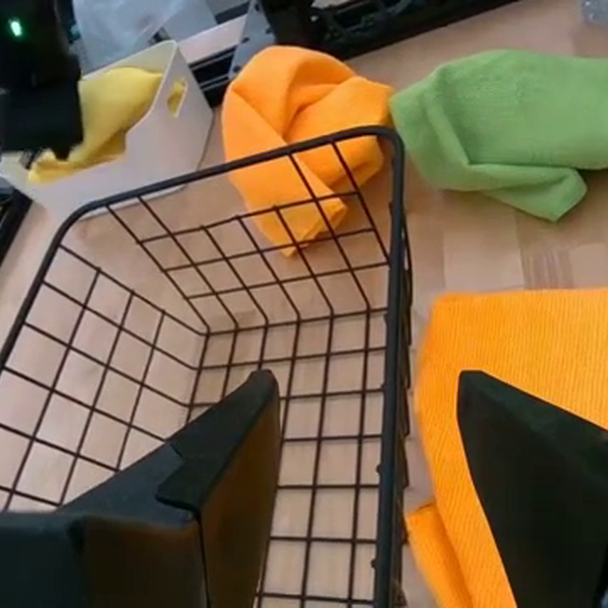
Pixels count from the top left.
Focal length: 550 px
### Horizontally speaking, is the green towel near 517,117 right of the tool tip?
yes

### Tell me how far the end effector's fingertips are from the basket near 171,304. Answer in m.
It measures 0.368 m.

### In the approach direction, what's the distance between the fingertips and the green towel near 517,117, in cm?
Roughly 25.1 cm ahead of the tips.

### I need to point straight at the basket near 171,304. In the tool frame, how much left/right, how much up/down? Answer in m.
The alignment correction needed for the basket near 171,304 in the gripper's frame is 0.131 m left and 0.095 m down.

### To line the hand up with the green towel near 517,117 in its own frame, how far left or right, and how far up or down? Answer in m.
The gripper should go 0.109 m right and 0.052 m up.

